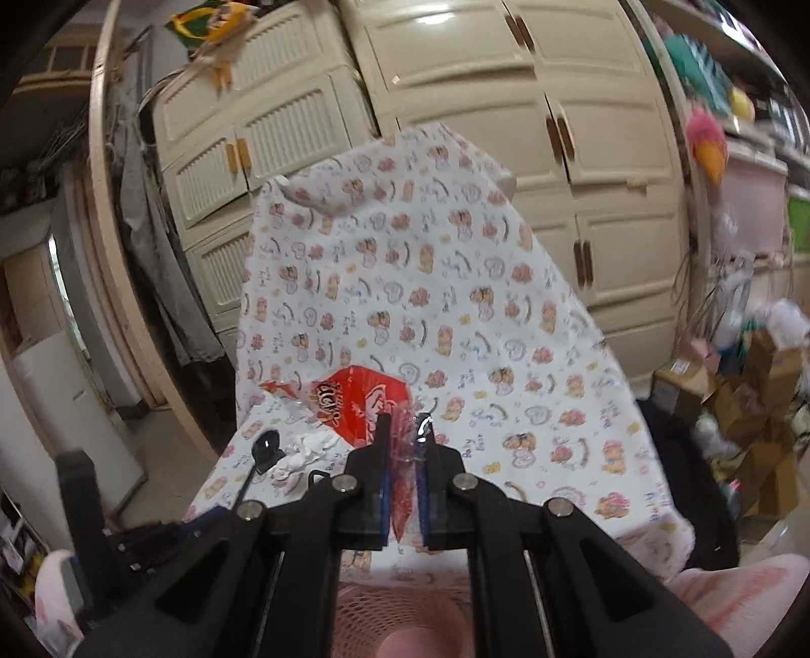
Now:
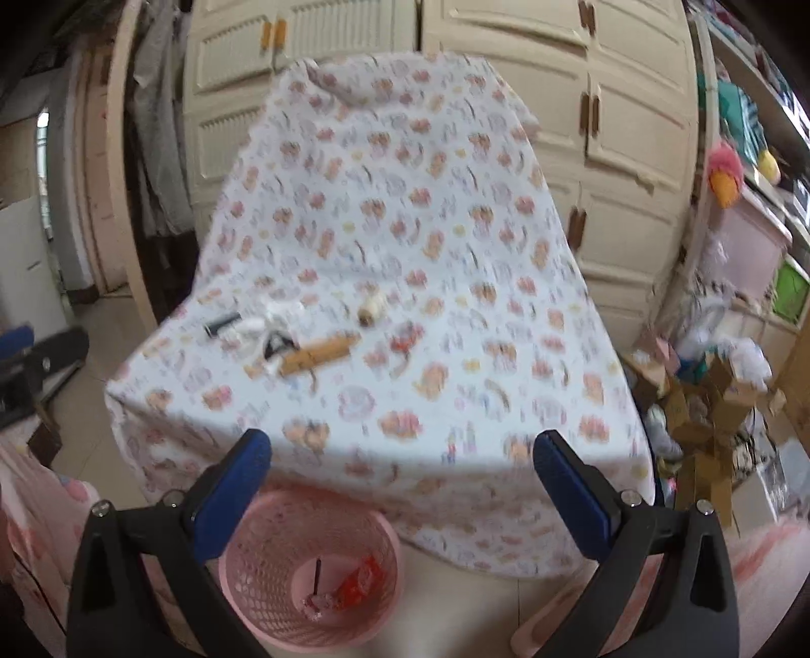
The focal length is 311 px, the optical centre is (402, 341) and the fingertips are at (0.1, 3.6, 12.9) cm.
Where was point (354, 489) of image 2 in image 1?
[406, 587]
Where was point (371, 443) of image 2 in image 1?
[406, 560]
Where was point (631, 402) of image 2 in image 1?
[653, 462]
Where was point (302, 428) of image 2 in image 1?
[350, 556]
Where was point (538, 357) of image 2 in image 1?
[557, 440]
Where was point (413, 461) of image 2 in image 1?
[444, 570]
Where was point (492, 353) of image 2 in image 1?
[512, 447]
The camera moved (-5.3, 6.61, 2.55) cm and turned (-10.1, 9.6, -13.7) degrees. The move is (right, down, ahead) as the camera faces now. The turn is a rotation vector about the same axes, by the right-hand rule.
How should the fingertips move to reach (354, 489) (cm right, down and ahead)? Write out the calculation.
In image 1: (406, 587)
Lens distortion: too large to triangulate
Depth ≈ 25.4 cm
Right of the camera ≈ -4.3 cm
Down from the camera ≈ 13.2 cm
From the fingertips = (right, down, depth) - fingertips = (-4.3, 13.2, 25.4) - (0.1, 3.6, 12.9) = (-4.4, 9.6, 12.5) cm
Would the fingertips close on that exact spot? no
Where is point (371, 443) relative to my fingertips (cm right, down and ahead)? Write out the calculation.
In image 1: (406, 560)
Lens distortion: too large to triangulate
Depth ≈ 21.8 cm
Right of the camera ≈ -2.3 cm
Down from the camera ≈ 7.4 cm
From the fingertips = (right, down, depth) - fingertips = (-2.3, 7.4, 21.8) - (0.1, 3.6, 12.9) = (-2.4, 3.8, 8.9) cm
Would the fingertips close on that exact spot? no
